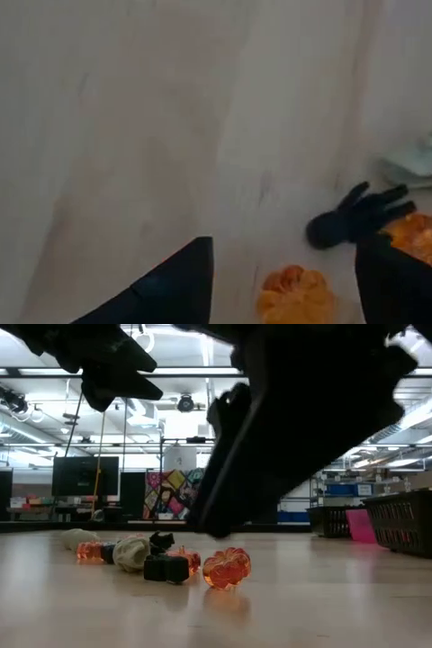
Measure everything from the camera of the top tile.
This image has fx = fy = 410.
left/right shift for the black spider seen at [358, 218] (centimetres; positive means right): 2.6
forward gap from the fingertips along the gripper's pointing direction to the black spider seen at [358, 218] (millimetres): 20
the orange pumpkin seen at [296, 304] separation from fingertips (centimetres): 2.2
